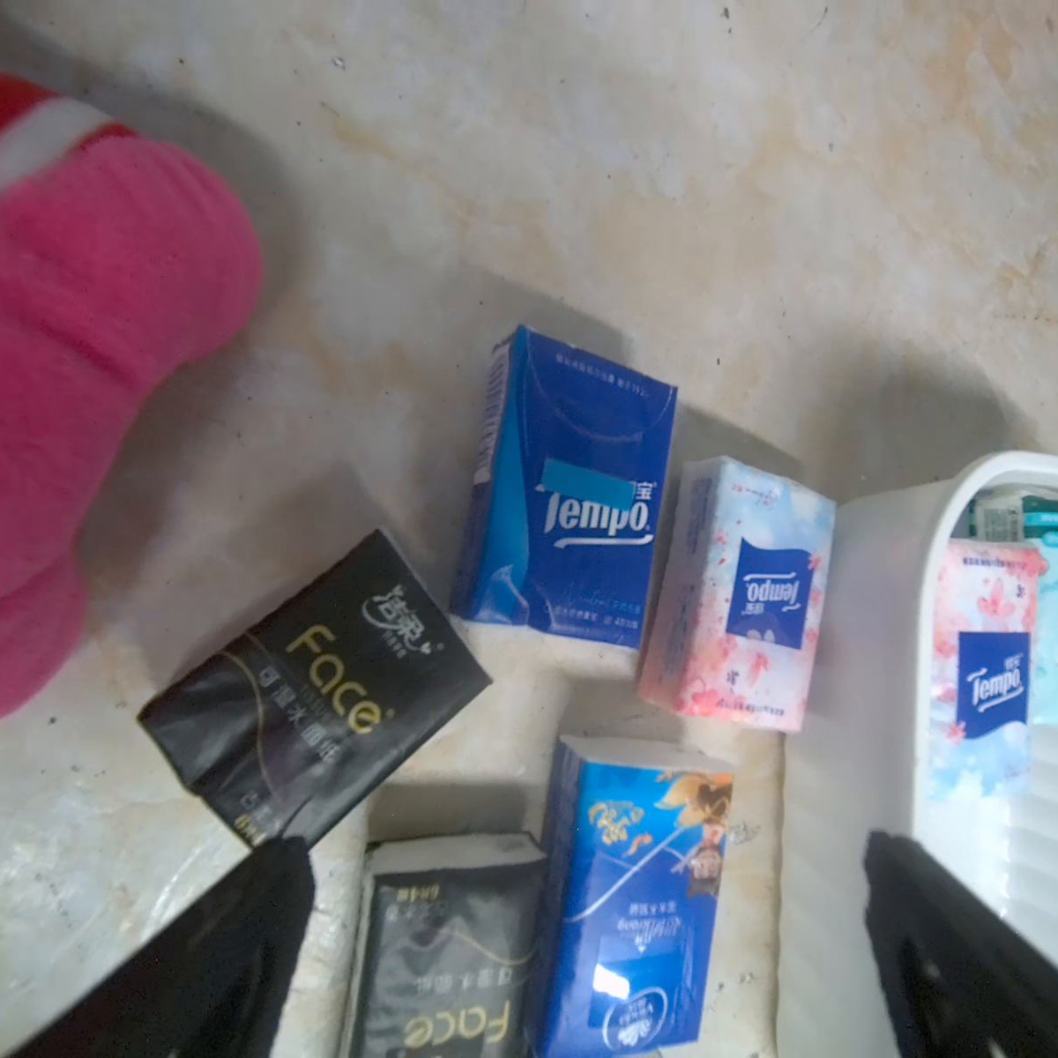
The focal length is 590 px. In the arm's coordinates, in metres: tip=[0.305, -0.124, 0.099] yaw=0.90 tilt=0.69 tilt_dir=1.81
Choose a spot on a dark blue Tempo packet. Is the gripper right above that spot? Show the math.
Dark blue Tempo packet: at (565, 487)
Going straight down, the gripper lands at: (465, 734)
Error right in the picture ≈ 0.017 m
Error up in the picture ≈ 0.065 m
Picture right, in the arm's axes = (cos(yaw), sin(yaw)) = (cos(0.90), sin(0.90)) = (0.622, 0.783)
Picture up, in the arm's axes = (-sin(yaw), cos(yaw)) = (-0.783, 0.622)
Move = error right * picture right + error up * picture up = 0.017 * (0.622, 0.783) + 0.065 * (-0.783, 0.622) = (-0.040, 0.054) m
New position = tip + move = (0.305, -0.124) + (-0.040, 0.054) = (0.265, -0.070) m
Distance to move = sqrt((-0.040)^2 + 0.054^2) = 0.067 m
Lined up (within 0.02 m)? 0.067 >= 0.02, so no
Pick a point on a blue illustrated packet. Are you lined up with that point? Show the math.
Blue illustrated packet: at (636, 897)
Going straight down, the gripper lands at: (465, 734)
Error right in the picture ≈ 0.040 m
Error up in the picture ≈ -0.040 m
Picture right, in the arm's axes = (cos(yaw), sin(yaw)) = (cos(0.90), sin(0.90)) = (0.622, 0.783)
Picture up, in the arm's axes = (-sin(yaw), cos(yaw)) = (-0.783, 0.622)
Move = error right * picture right + error up * picture up = 0.040 * (0.622, 0.783) + (-0.040) * (-0.783, 0.622) = (0.056, 0.006) m
New position = tip + move = (0.305, -0.124) + (0.056, 0.006) = (0.361, -0.118) m
Distance to move = sqrt(0.056^2 + 0.006^2) = 0.056 m
Lined up (within 0.02 m)? 0.056 >= 0.02, so no
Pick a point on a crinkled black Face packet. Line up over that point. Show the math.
Crinkled black Face packet: at (314, 681)
Going straight down, the gripper lands at: (465, 734)
Error right in the picture ≈ -0.041 m
Error up in the picture ≈ 0.021 m
Picture right, in the arm's axes = (cos(yaw), sin(yaw)) = (cos(0.90), sin(0.90)) = (0.622, 0.783)
Picture up, in the arm's axes = (-sin(yaw), cos(yaw)) = (-0.783, 0.622)
Move = error right * picture right + error up * picture up = -0.041 * (0.622, 0.783) + 0.021 * (-0.783, 0.622) = (-0.042, -0.019) m
New position = tip + move = (0.305, -0.124) + (-0.042, -0.019) = (0.263, -0.143) m
Distance to move = sqrt((-0.042)^2 + (-0.019)^2) = 0.046 m
Lined up to begin with (within 0.02 m)? 0.046 >= 0.02, so no
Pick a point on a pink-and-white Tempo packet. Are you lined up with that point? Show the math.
Pink-and-white Tempo packet: at (737, 597)
Going straight down, the gripper lands at: (465, 734)
Error right in the picture ≈ 0.073 m
Error up in the picture ≈ 0.036 m
Picture right, in the arm's axes = (cos(yaw), sin(yaw)) = (cos(0.90), sin(0.90)) = (0.622, 0.783)
Picture up, in the arm's axes = (-sin(yaw), cos(yaw)) = (-0.783, 0.622)
Move = error right * picture right + error up * picture up = 0.073 * (0.622, 0.783) + 0.036 * (-0.783, 0.622) = (0.017, 0.080) m
New position = tip + move = (0.305, -0.124) + (0.017, 0.080) = (0.322, -0.044) m
Distance to move = sqrt(0.017^2 + 0.080^2) = 0.082 m
Lined up (within 0.02 m)? 0.082 >= 0.02, so no
